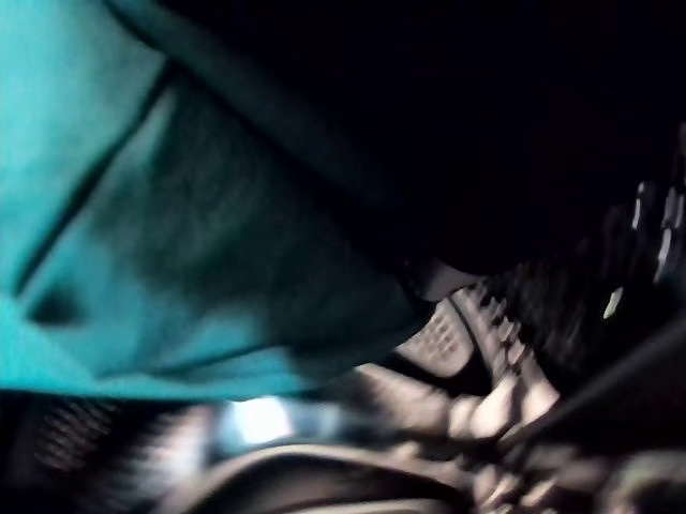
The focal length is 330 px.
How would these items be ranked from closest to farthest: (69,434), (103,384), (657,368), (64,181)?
(64,181) → (103,384) → (69,434) → (657,368)

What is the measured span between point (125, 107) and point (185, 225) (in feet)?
0.080

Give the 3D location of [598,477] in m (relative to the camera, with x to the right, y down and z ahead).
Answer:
(0.141, 0.114, 0.187)

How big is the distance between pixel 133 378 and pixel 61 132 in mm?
59

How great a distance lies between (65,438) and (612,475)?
264 mm

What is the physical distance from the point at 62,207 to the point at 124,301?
0.89 inches

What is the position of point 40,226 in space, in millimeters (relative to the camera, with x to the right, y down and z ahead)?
(-61, -10, 65)

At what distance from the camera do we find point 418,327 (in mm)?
108

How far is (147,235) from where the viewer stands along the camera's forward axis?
73 millimetres

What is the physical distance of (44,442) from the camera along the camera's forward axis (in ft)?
0.400

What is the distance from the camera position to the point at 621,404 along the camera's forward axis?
172mm

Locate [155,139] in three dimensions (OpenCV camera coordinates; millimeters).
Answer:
(-39, -27, 67)

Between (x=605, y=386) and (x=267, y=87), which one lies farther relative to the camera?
(x=605, y=386)

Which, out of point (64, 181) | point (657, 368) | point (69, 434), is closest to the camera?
point (64, 181)

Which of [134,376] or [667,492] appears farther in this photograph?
[667,492]

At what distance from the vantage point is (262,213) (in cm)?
7.5

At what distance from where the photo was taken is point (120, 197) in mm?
70

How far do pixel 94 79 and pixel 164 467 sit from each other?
0.446ft

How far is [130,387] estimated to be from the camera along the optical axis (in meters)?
0.088

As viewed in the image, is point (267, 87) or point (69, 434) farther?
point (69, 434)

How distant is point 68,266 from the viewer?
0.232ft

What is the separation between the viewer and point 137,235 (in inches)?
2.87
